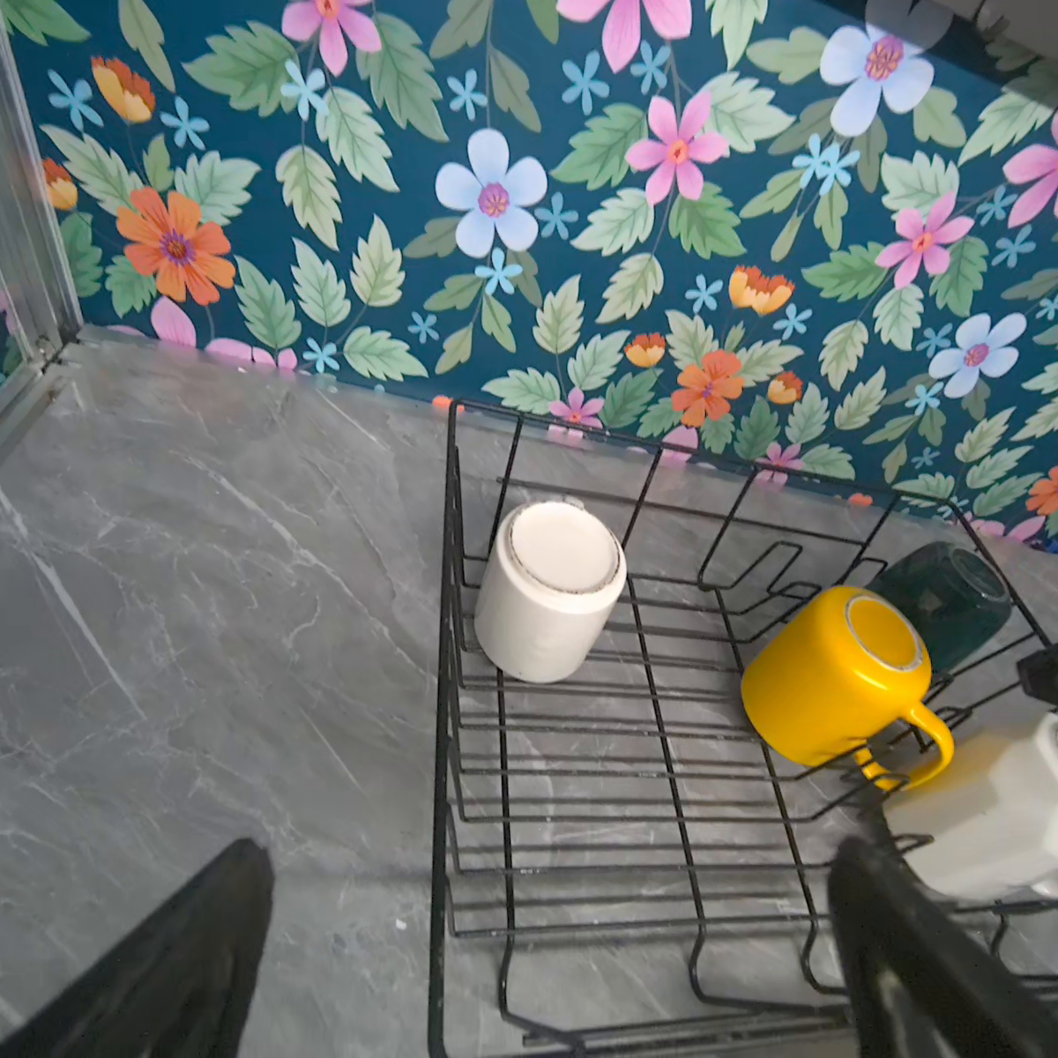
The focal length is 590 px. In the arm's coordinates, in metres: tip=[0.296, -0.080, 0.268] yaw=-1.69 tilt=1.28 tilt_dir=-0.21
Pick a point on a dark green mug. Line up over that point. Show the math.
Dark green mug: at (942, 585)
Going straight down, the gripper lands at: (426, 1019)
Error right in the image ≈ 0.313 m
Error up in the image ≈ 0.233 m
Image right, in the arm's axes = (cos(yaw), sin(yaw)) = (cos(-1.69), sin(-1.69)) = (-0.119, -0.993)
Image up, in the arm's axes = (-sin(yaw), cos(yaw)) = (0.993, -0.119)
Move = error right × image right + error up × image up = 0.313 × (-0.119, -0.993) + 0.233 × (0.993, -0.119) = (0.194, -0.339) m
Target = tip + move = (0.296, -0.080) + (0.194, -0.339) = (0.490, -0.419) m
Distance to move = √(0.194² + (-0.339)²) = 0.391 m
Lined up already (within 0.02 m)? 0.391 ≥ 0.02, so no
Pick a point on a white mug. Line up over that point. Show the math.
White mug: at (555, 578)
Going straight down, the gripper lands at: (426, 1019)
Error right in the image ≈ 0.043 m
Error up in the image ≈ 0.191 m
Image right, in the arm's axes = (cos(yaw), sin(yaw)) = (cos(-1.69), sin(-1.69)) = (-0.119, -0.993)
Image up, in the arm's axes = (-sin(yaw), cos(yaw)) = (0.993, -0.119)
Move = error right × image right + error up × image up = 0.043 × (-0.119, -0.993) + 0.191 × (0.993, -0.119) = (0.185, -0.065) m
Target = tip + move = (0.296, -0.080) + (0.185, -0.065) = (0.481, -0.145) m
Distance to move = √(0.185² + (-0.065)²) = 0.196 m
Lined up already (within 0.02 m)? 0.196 ≥ 0.02, so no
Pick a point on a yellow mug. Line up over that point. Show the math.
Yellow mug: at (843, 674)
Going straight down, the gripper lands at: (426, 1019)
Error right in the image ≈ 0.224 m
Error up in the image ≈ 0.166 m
Image right, in the arm's axes = (cos(yaw), sin(yaw)) = (cos(-1.69), sin(-1.69)) = (-0.119, -0.993)
Image up, in the arm's axes = (-sin(yaw), cos(yaw)) = (0.993, -0.119)
Move = error right × image right + error up × image up = 0.224 × (-0.119, -0.993) + 0.166 × (0.993, -0.119) = (0.138, -0.242) m
Target = tip + move = (0.296, -0.080) + (0.138, -0.242) = (0.434, -0.322) m
Distance to move = √(0.138² + (-0.242)²) = 0.279 m
Lined up already (within 0.02 m)? 0.279 ≥ 0.02, so no
